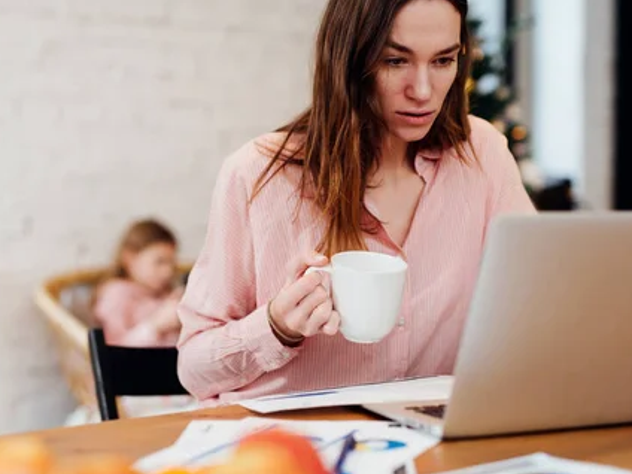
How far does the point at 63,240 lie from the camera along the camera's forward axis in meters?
3.22

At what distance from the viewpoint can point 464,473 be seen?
2.47 ft

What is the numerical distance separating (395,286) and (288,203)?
1.43 feet

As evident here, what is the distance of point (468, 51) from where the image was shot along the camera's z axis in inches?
61.1

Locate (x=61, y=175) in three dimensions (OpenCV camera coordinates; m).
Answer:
(-0.79, -0.19, 3.20)

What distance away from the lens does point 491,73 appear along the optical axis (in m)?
3.79

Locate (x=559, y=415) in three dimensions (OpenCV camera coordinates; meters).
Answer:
(0.23, 0.17, 0.93)

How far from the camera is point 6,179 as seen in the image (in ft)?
10.2

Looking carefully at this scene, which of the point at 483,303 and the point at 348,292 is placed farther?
the point at 348,292

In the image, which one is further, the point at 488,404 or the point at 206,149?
the point at 206,149

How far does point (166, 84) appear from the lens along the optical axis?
11.0ft

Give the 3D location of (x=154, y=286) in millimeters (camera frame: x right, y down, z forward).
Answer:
(-491, 152, 3110)

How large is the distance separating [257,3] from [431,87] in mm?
2269

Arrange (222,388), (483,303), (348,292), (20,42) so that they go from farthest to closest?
(20,42) → (222,388) → (348,292) → (483,303)

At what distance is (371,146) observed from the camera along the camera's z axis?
4.98ft

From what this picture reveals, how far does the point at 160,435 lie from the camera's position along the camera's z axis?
948 mm

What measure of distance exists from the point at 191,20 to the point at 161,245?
791 millimetres

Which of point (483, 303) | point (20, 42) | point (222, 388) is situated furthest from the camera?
point (20, 42)

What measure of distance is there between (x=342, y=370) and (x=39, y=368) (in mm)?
2050

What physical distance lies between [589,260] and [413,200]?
0.68 m

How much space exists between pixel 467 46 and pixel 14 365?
2128 millimetres

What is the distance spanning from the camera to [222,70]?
346 centimetres

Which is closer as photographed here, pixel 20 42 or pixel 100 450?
pixel 100 450
